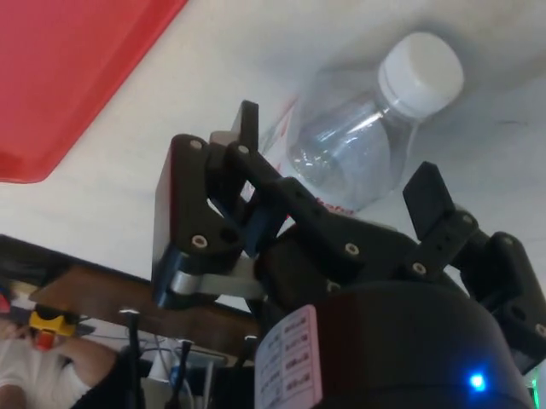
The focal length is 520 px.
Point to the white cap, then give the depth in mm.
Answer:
(422, 72), 205 mm

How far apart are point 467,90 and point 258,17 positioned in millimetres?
111

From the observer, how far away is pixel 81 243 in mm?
584

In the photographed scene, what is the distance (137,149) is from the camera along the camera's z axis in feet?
1.219

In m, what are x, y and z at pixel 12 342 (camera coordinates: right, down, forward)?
(-0.874, 0.432, 1.745)

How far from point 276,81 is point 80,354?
160.6cm

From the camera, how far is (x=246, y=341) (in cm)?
113.4

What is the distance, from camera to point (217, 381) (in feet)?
5.375

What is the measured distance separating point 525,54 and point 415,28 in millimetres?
52

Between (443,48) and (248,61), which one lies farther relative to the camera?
(248,61)

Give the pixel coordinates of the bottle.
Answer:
(354,149)

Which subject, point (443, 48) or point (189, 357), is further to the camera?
point (189, 357)

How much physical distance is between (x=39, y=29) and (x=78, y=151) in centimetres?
12.9

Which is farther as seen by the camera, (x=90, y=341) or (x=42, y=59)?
(x=90, y=341)

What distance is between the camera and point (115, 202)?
464mm

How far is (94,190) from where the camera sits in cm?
44.8

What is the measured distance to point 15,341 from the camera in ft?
5.751

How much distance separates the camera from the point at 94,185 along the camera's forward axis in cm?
43.8

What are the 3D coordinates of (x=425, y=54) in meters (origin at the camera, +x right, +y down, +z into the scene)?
(0.060, -0.064, 0.209)
